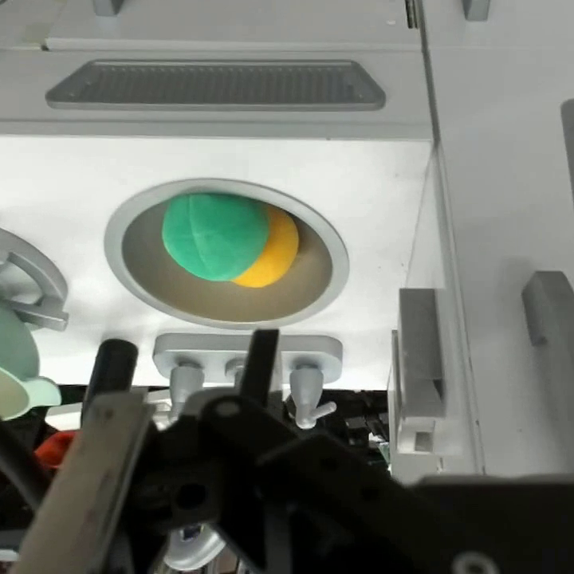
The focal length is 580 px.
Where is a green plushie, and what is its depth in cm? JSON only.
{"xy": [215, 222], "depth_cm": 34.4}
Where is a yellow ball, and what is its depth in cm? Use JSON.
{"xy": [272, 264], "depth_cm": 40.8}
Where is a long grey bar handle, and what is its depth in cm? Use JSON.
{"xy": [563, 341], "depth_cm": 21.5}
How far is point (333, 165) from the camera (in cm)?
32.5
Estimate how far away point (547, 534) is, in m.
0.085
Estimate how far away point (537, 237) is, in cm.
27.6
